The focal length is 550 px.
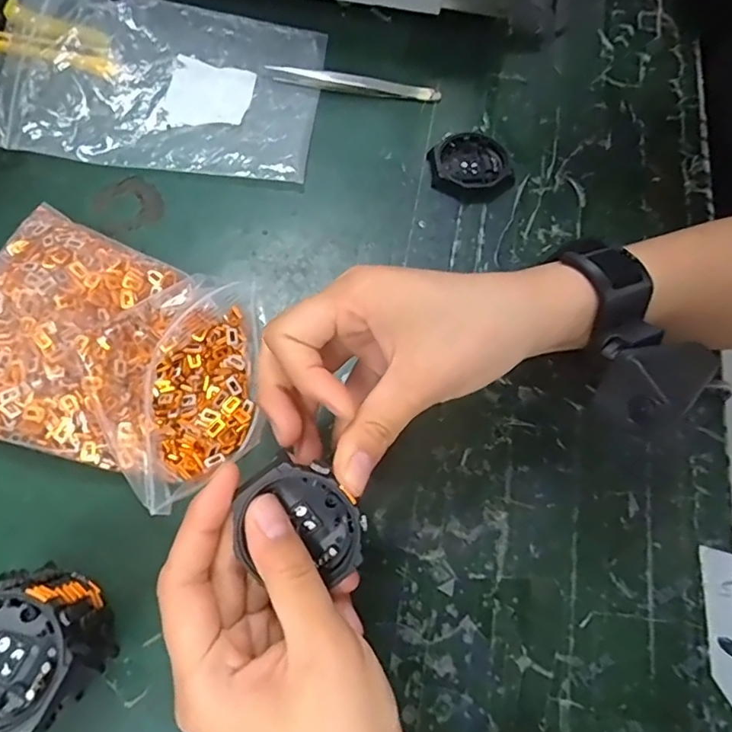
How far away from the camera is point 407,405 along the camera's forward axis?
222mm

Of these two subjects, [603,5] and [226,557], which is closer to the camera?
[226,557]

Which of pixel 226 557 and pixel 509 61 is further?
pixel 509 61

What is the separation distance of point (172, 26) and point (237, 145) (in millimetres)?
121

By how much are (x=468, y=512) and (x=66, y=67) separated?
0.40m

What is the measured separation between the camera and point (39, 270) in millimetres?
280

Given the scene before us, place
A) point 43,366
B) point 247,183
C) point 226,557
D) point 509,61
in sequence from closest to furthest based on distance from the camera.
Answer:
point 226,557 < point 43,366 < point 247,183 < point 509,61

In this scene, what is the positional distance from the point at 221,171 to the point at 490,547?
0.918ft

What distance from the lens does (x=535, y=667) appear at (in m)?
0.27

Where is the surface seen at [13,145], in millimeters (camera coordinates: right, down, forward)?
(-237, -148, 340)

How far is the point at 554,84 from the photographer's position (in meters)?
0.40

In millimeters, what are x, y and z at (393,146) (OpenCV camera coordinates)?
(18, -155, 377)

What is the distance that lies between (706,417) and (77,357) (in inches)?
13.48

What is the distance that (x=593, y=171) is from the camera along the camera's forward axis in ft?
1.25

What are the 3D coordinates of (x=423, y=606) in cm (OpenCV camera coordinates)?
(2.6, 11.5, 27.8)

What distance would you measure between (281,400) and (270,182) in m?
0.18

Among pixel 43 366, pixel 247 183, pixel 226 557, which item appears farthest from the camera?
pixel 247 183

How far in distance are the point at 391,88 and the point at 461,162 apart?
0.08 metres

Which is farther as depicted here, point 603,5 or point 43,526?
point 603,5

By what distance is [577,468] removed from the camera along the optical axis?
12.17 inches

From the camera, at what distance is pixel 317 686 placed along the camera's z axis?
0.19m

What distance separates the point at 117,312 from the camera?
11.38 inches

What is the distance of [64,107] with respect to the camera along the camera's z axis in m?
0.35
